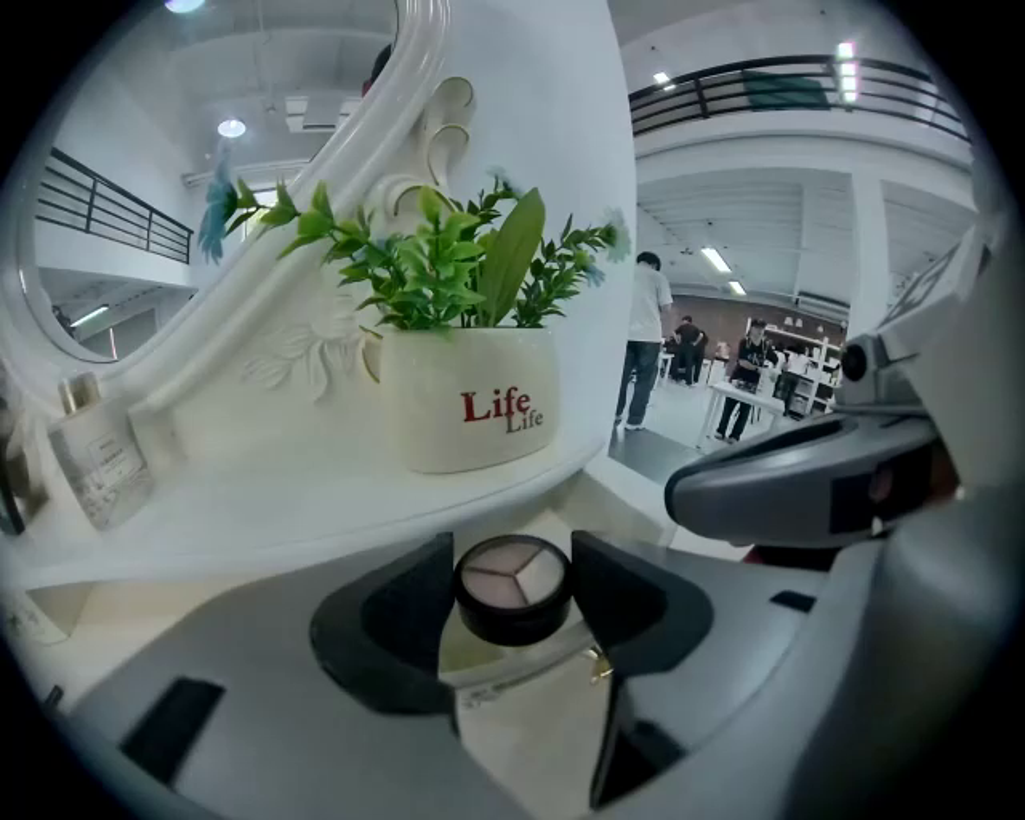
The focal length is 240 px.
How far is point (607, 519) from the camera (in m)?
0.161
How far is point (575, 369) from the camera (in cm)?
38.3
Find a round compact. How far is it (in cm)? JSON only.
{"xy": [514, 590], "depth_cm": 7.9}
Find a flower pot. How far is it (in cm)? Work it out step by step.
Position in the image: (471, 399)
Endpoints: (470, 329), (470, 468)
Size in pixels = 468 - 329 = 139 px
Actual size ≈ 7.4 cm
Distance = focal length × actual size / size in pixels = 240 × 7.4 / 139 = 12.8 cm
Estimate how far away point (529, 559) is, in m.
0.090
